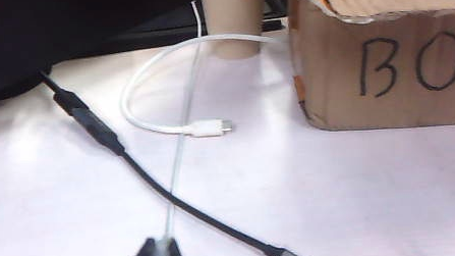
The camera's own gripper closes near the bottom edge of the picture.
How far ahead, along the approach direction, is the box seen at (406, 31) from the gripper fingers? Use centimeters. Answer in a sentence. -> Along where the gripper points, the separation between its tips and the box seen at (406, 31) is 23.5 centimetres.
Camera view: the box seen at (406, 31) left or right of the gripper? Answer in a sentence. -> The lateral correction needed for the box seen at (406, 31) is to the right.
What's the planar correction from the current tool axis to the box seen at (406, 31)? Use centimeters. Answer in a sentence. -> Move the gripper 14.6 centimetres to the right and 5.6 centimetres down.
